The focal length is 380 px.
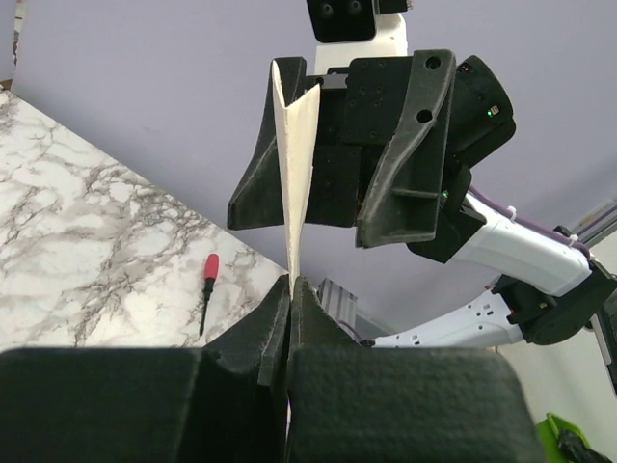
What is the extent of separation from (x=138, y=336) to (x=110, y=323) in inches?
1.59

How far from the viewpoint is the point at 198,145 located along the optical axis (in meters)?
0.742

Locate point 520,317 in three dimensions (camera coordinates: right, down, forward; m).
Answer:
(0.258, 0.101, 0.464)

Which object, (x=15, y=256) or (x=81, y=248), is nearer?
(x=15, y=256)

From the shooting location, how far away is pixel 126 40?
0.656m

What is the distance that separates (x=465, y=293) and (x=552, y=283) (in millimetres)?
438

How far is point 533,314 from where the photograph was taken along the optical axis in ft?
1.489

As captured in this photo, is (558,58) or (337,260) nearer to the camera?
(558,58)

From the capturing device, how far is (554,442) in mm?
1903

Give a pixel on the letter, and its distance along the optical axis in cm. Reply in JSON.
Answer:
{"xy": [297, 183], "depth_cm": 12.6}

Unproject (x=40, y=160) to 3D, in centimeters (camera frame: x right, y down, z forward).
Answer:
(-45.8, -12.7, 62.9)

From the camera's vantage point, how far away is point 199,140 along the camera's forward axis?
0.736 meters

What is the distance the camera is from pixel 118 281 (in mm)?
564

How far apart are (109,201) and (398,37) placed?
1.955 feet

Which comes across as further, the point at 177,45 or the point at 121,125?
the point at 121,125

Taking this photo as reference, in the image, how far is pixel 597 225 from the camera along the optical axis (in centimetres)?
67.9

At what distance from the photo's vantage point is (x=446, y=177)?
314mm

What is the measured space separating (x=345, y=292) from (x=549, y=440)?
5.908 feet
